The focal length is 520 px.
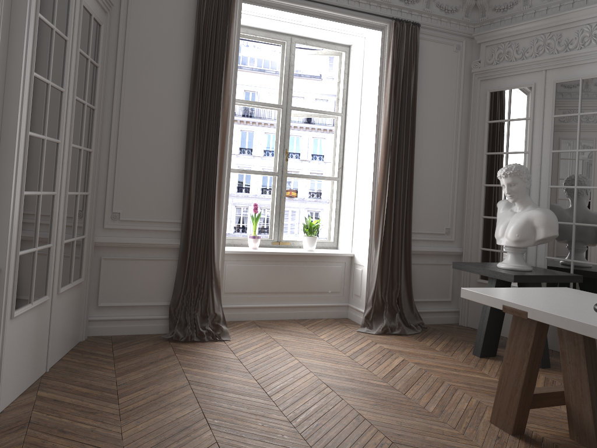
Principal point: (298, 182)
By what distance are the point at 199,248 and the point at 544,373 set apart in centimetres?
297

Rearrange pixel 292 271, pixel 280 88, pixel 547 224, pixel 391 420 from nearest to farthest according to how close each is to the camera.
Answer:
pixel 391 420
pixel 547 224
pixel 292 271
pixel 280 88

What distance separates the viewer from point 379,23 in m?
5.23

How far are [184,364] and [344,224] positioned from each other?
8.44ft

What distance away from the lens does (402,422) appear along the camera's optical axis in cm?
296

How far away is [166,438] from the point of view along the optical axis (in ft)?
8.46

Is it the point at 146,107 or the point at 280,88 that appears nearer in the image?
the point at 146,107

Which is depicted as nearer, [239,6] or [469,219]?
[239,6]

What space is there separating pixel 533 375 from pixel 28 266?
2.92 metres

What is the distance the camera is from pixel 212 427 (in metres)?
2.73

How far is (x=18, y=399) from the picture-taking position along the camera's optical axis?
9.58ft

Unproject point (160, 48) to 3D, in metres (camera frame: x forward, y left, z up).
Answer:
(4.48, 1.20, 1.16)

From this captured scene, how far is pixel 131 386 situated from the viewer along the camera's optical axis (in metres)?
3.22

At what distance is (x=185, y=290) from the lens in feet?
14.5

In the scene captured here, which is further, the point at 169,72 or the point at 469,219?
the point at 469,219

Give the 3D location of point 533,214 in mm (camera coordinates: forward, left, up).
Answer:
(4327, -1970, -275)

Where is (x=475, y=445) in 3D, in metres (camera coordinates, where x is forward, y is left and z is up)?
(2.72, -0.93, -1.39)

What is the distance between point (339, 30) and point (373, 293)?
2732 mm

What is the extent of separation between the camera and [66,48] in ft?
10.9

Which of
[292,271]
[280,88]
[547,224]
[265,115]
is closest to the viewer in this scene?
[547,224]

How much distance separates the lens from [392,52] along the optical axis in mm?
5231

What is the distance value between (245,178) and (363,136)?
3335mm

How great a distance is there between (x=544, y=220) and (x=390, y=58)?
214cm
